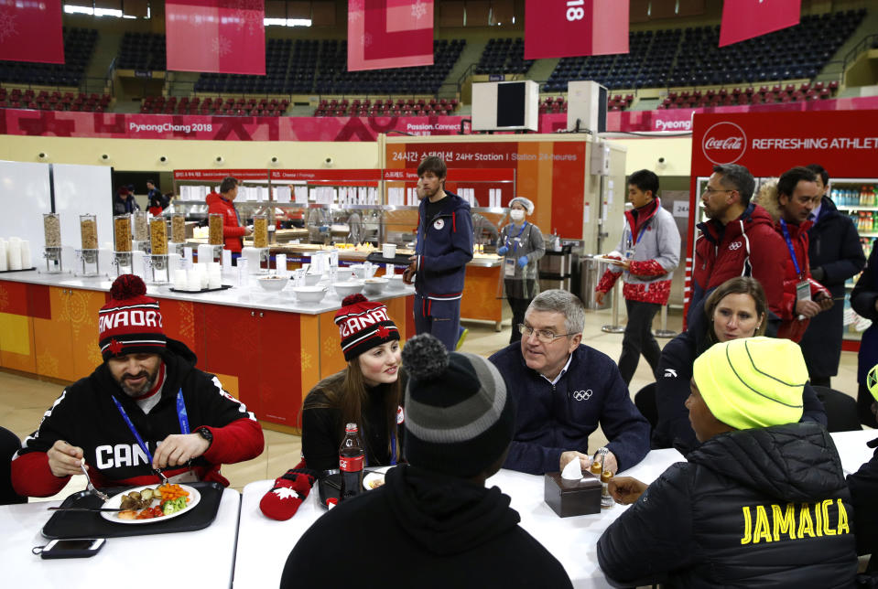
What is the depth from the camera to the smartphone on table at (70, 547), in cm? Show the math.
Edge pixels: (35, 551), (101, 548)
Physical size parallel to the image plane: about 15.8 cm
Size in pixels = sqrt((101 - 35)^2 + (551 - 548)^2) = 66 px
Focal length: about 680 px
Distance = focal length * physical size / size in pixels = 680 * 15.8 / 66 = 162.8 cm
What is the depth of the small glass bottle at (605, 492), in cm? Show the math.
Edge pixels: (607, 470), (607, 508)
Physical size parallel to the image plane: about 10.8 cm
Size in pixels = 508 - 470 = 38 px
Distance = focal length * physical size / size in pixels = 680 * 10.8 / 38 = 193.3 cm
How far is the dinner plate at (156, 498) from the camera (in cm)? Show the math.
Edge pixels: (99, 511), (201, 497)
Physical size parallel to the image plane: about 27.7 cm
Size in pixels = sqrt((201 - 99)^2 + (511 - 497)^2) = 103 px
Distance = focal length * physical size / size in pixels = 680 * 27.7 / 103 = 182.9 cm
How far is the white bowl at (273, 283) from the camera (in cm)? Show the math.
Edge pixels: (257, 279), (289, 279)
Physical size parallel to the image plane: about 21.9 cm
Size in pixels = 289 - 257 = 32 px
Distance = focal length * physical size / size in pixels = 680 * 21.9 / 32 = 465.4 cm
